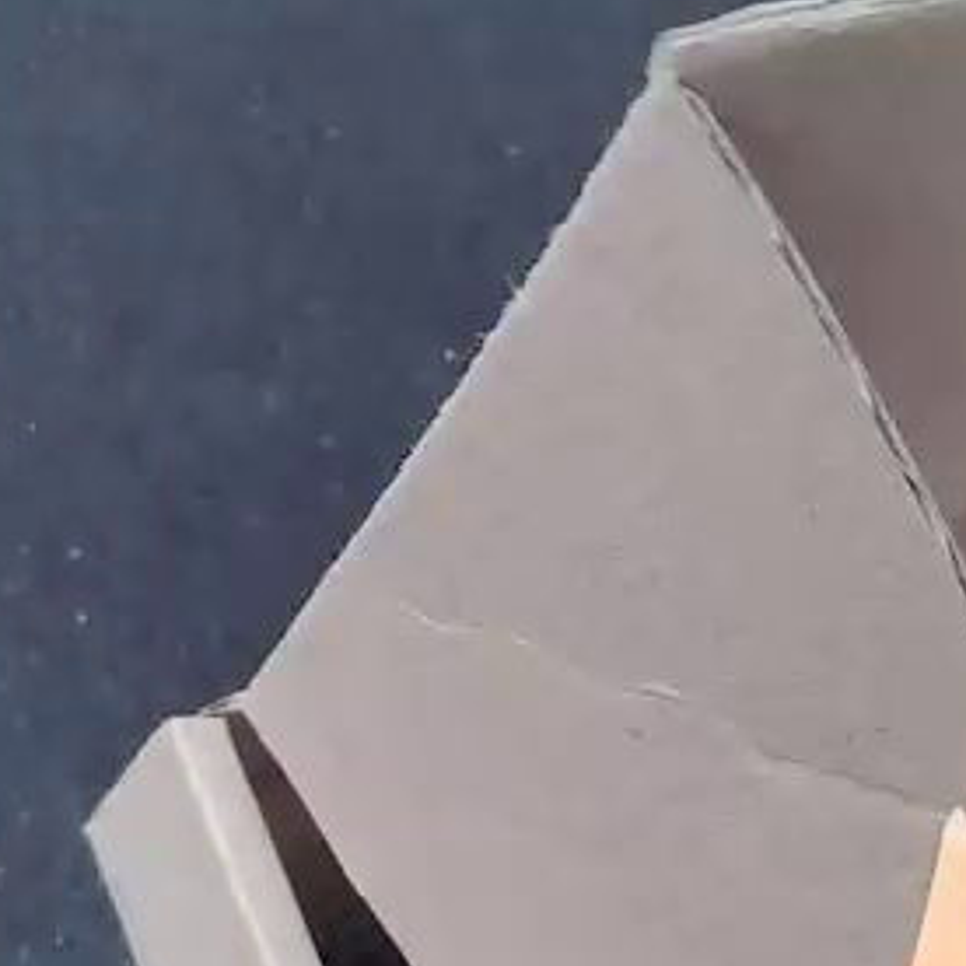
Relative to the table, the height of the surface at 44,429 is 0.0 inches.
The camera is 11.3 inches above the table.
